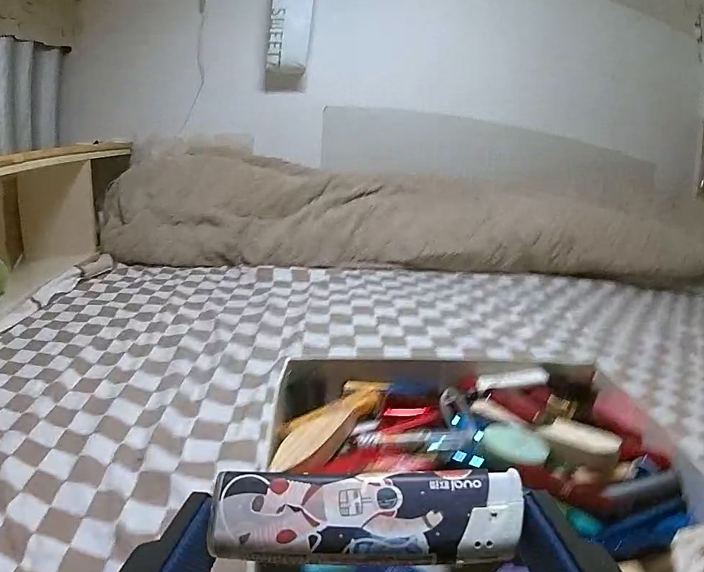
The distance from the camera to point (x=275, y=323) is seven hundred twelve millimetres.
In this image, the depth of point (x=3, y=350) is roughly five hundred forty-one millimetres.
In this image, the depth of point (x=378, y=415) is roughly three hundred twenty millimetres.
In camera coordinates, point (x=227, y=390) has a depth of five hundred nineteen millimetres.
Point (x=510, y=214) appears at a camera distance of one thousand sixty-eight millimetres.
